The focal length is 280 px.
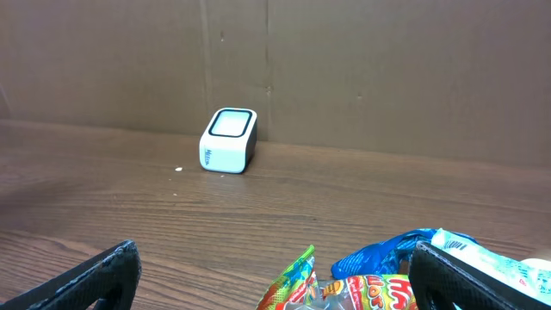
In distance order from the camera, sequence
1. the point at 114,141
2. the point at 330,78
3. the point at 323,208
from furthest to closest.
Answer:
1. the point at 114,141
2. the point at 330,78
3. the point at 323,208

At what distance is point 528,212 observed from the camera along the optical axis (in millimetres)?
408

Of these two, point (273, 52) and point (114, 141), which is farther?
point (114, 141)

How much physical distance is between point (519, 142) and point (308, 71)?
429mm

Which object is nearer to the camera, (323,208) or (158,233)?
(158,233)

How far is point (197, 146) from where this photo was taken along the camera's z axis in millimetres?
629

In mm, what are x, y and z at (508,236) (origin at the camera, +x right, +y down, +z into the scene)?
(309, 108, 362)

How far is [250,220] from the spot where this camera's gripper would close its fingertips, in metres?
0.308

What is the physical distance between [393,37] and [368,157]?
9.14 inches

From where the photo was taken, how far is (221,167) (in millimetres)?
515

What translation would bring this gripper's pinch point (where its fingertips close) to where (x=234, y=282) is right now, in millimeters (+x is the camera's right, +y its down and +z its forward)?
(-41, 104, 207)

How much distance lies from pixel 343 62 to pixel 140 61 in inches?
18.25

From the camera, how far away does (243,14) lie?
1.827 feet

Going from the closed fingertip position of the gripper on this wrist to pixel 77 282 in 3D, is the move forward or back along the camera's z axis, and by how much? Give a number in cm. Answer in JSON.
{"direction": "back", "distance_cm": 2.9}

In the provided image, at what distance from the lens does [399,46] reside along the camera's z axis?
51.6cm

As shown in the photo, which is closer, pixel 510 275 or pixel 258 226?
pixel 510 275

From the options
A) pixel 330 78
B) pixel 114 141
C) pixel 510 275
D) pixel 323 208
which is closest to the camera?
pixel 510 275

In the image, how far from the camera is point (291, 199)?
441 mm

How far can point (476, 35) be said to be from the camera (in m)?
0.482

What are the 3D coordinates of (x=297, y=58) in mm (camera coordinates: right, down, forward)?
(50, -195, 567)

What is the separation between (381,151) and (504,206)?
9.13 inches

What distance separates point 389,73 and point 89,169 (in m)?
0.609

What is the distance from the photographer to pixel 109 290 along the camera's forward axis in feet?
0.259

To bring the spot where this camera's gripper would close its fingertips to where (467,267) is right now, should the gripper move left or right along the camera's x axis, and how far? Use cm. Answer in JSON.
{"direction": "right", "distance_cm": 5.1}

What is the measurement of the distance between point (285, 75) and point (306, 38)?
3.27 inches

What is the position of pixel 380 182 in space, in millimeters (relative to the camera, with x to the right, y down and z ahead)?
(189, 49, 487)

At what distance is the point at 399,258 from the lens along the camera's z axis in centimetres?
28.4
